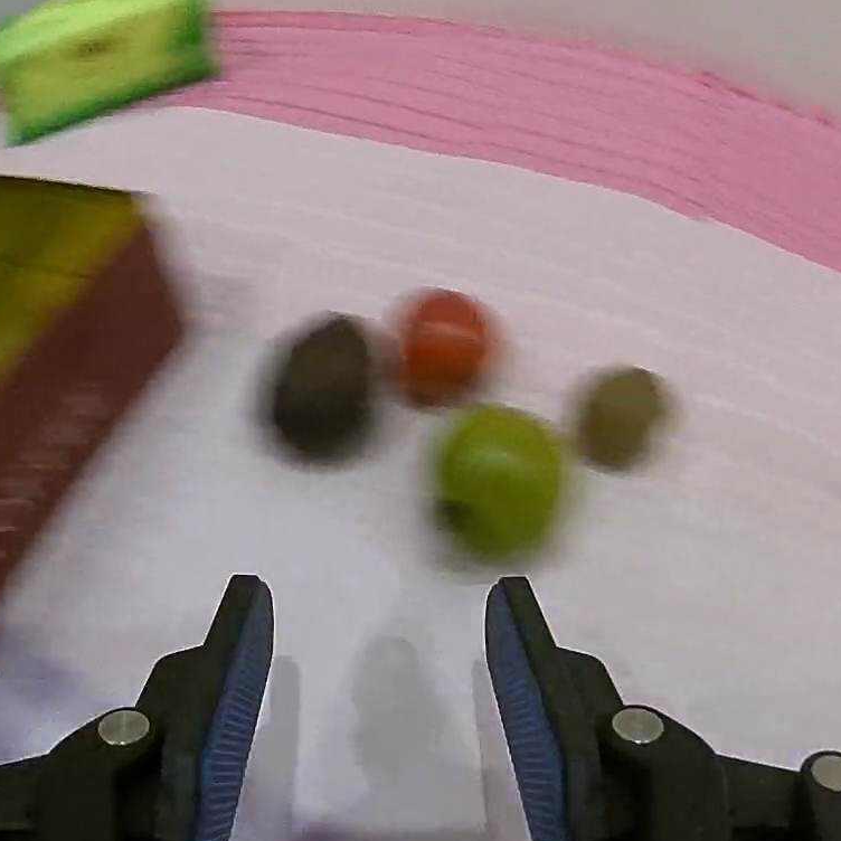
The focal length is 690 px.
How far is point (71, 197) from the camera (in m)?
0.210
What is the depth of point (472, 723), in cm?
13.9
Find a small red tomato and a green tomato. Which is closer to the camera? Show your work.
Small red tomato: at (446, 337), depth ≈ 18.2 cm
Green tomato: at (502, 468), depth ≈ 14.6 cm
Comparison: 14.6 < 18.2
Answer: green tomato
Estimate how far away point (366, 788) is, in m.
0.131
